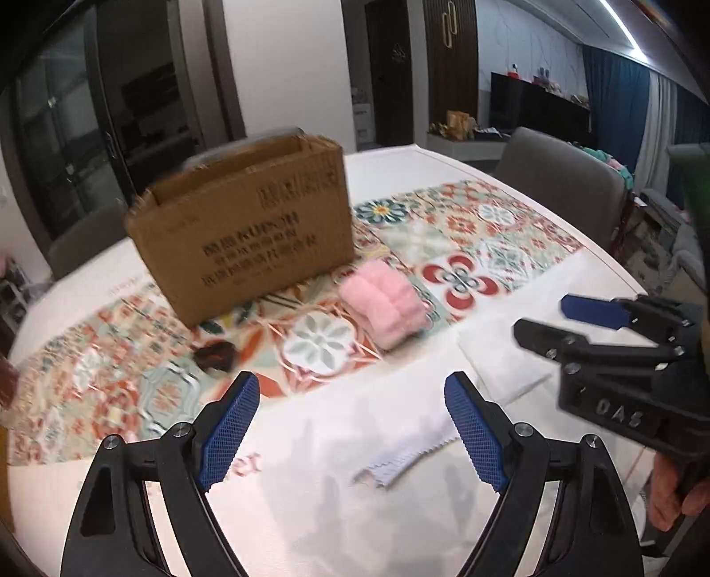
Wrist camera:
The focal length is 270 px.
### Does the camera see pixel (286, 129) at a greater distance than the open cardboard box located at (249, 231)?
yes

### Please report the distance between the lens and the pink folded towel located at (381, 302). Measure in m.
roughly 0.241m

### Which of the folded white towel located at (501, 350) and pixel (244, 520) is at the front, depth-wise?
pixel (244, 520)

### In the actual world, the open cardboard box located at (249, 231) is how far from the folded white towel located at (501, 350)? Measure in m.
roughly 0.279m

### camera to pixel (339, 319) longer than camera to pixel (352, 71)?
no

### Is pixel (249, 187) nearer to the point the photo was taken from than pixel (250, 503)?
no

